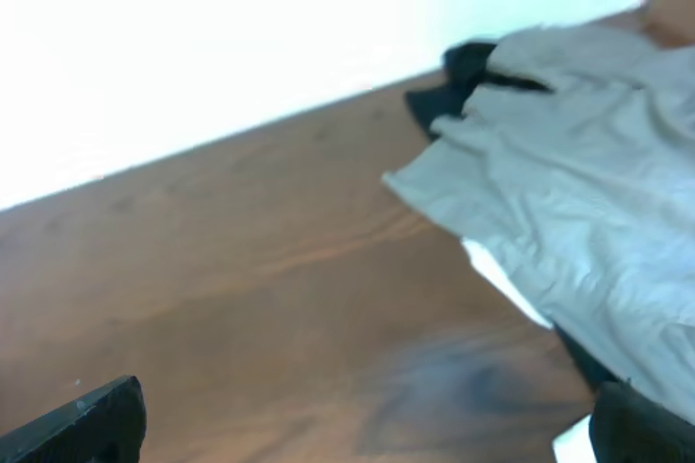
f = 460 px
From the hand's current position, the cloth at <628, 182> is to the right.
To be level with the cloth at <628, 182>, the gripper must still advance 330 millimetres.
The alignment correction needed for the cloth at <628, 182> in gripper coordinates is 235 millimetres right and 44 millimetres down.
